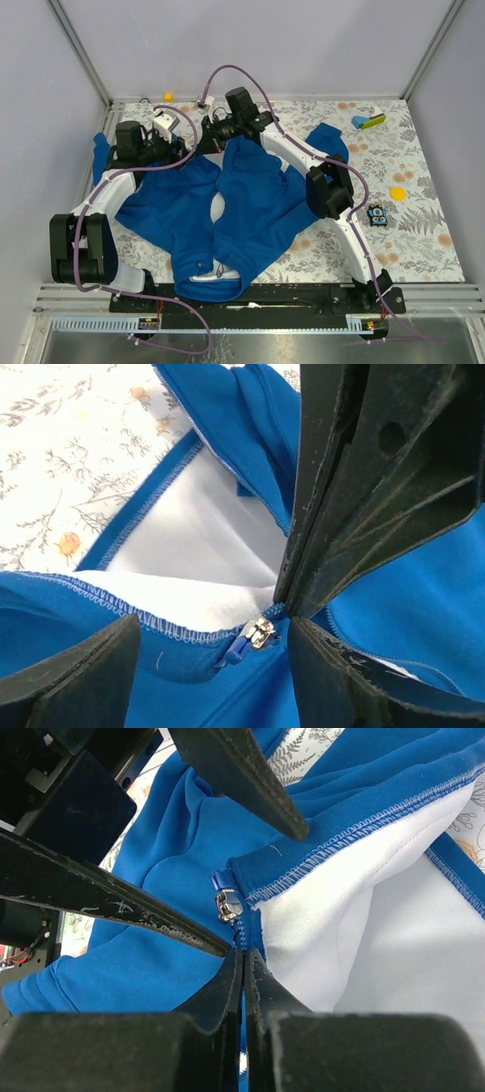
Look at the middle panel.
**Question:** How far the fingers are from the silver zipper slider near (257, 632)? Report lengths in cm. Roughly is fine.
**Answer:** 2

